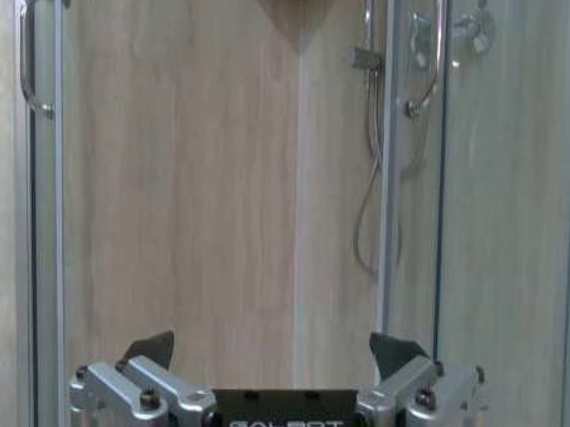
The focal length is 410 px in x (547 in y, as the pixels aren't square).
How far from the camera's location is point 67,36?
1040mm

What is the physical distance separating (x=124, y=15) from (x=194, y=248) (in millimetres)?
549

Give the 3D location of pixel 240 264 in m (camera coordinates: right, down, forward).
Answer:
(-0.149, 0.125, 1.366)

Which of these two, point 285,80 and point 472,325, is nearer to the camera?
point 472,325

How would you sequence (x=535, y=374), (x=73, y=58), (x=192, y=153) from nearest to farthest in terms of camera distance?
(x=535, y=374)
(x=73, y=58)
(x=192, y=153)

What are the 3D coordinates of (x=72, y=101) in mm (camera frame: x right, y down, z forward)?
(-561, -222, 1044)

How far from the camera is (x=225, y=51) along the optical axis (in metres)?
1.304

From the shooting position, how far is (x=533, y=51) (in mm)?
826

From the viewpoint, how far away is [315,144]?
1.382 meters

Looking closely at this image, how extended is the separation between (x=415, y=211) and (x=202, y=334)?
0.701 meters

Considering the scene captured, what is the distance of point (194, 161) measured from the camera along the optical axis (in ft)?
4.150

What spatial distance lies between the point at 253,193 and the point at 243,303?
0.912 ft

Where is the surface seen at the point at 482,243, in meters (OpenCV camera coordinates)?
(0.421, 0.047, 0.922)

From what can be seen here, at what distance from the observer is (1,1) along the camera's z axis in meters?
0.957

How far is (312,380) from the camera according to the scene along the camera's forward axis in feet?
4.520

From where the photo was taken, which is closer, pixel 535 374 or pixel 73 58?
pixel 535 374

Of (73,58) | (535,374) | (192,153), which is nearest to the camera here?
(535,374)

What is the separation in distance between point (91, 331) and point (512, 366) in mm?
1025

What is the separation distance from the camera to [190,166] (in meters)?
1.258

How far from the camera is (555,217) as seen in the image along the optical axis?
0.799 m

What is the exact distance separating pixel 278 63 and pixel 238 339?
28.08 inches

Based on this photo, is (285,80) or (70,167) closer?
(70,167)

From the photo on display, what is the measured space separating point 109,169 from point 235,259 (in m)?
0.453
